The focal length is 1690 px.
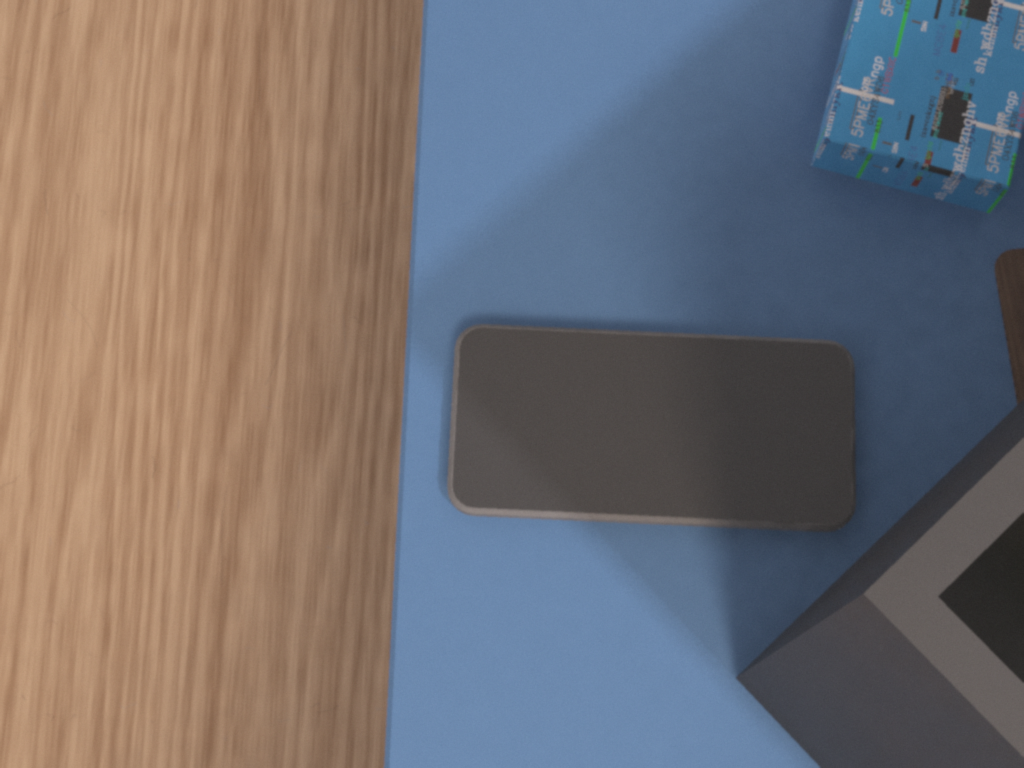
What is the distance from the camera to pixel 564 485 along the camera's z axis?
25.10 inches

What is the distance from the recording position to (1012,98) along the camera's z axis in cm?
66.0

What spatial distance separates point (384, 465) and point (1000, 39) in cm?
72.3

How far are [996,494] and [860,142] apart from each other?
263mm

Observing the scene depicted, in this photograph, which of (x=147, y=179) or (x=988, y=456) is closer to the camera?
(x=988, y=456)

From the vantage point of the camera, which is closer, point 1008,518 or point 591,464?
point 1008,518

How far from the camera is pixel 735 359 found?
0.651 m

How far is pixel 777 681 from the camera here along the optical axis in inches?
22.46

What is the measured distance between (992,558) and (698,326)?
142 millimetres

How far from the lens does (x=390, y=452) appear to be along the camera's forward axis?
1.302 m

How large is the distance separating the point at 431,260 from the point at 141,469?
685 mm

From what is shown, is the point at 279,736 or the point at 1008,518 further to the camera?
the point at 279,736

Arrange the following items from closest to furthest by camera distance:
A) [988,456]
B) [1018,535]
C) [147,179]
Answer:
[988,456] → [1018,535] → [147,179]

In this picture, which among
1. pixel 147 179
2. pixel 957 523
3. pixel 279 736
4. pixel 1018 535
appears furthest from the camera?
pixel 147 179

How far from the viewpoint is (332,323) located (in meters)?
1.328

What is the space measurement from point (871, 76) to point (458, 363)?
0.646 feet

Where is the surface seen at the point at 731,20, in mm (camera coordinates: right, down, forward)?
(91, -150, 698)

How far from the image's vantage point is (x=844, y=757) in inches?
22.50

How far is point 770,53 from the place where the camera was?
2.278 ft

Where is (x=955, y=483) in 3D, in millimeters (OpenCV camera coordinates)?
(135, 30, 516)

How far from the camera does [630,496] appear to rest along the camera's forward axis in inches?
25.07

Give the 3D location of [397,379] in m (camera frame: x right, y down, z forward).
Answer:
(-0.089, -0.004, 1.317)

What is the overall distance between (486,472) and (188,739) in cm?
68.5
